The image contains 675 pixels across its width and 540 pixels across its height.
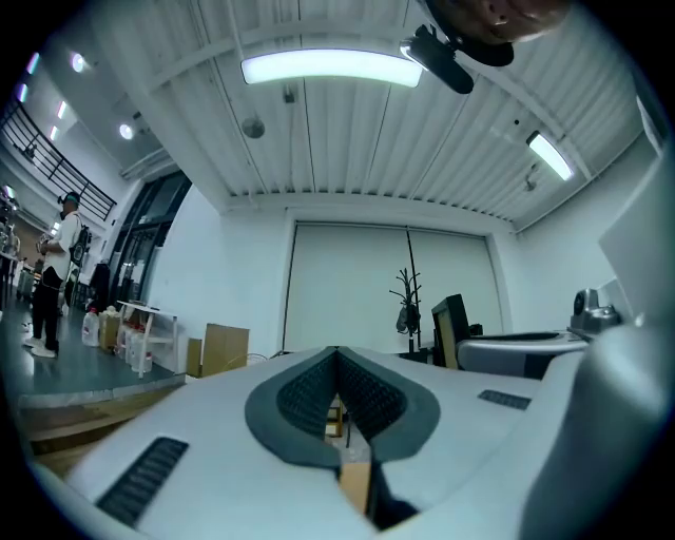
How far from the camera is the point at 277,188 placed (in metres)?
2.14

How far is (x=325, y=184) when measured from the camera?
211.0 cm

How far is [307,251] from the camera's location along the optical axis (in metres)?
2.24

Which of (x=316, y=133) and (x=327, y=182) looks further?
(x=327, y=182)

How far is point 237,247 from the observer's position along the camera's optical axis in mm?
2029

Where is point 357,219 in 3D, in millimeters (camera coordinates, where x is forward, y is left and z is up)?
(2369, -334, 770)

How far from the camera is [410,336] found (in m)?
1.53

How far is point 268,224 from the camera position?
2.17m

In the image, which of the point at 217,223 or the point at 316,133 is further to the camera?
the point at 217,223

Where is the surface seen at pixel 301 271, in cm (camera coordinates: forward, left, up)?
(213.7, 46.6, -2.4)

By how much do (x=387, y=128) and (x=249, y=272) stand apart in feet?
7.66

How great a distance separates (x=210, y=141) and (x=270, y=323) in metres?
2.27

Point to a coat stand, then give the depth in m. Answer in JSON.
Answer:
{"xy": [406, 305], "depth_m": 1.652}

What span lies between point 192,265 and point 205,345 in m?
1.20

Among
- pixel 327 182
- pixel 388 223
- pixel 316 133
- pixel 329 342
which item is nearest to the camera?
pixel 316 133

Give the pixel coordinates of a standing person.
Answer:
(53, 277)

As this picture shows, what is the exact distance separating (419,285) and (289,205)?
7.222ft

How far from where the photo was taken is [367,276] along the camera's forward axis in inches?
84.15

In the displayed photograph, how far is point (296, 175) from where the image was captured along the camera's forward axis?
193.4cm
